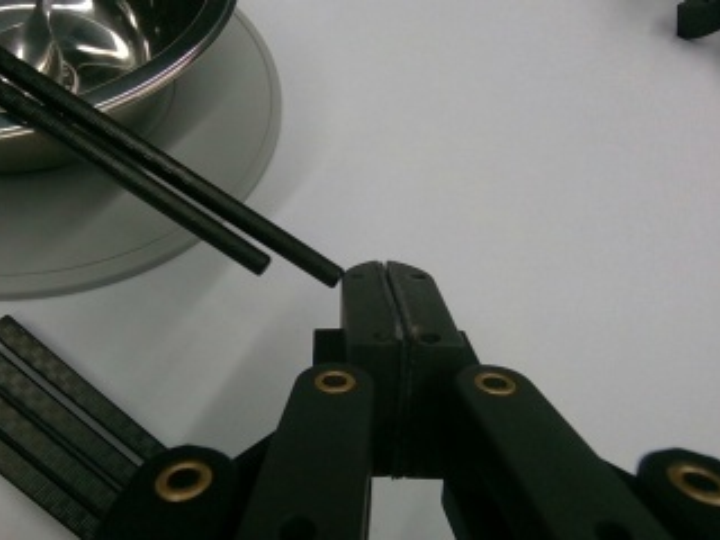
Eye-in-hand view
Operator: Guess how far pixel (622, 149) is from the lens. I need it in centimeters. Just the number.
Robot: 21.7
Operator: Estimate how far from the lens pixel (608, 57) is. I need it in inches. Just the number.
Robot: 9.8
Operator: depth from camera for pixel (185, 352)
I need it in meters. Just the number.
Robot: 0.135
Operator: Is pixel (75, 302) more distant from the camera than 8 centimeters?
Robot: Yes.
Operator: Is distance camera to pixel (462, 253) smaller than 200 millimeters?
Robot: Yes.
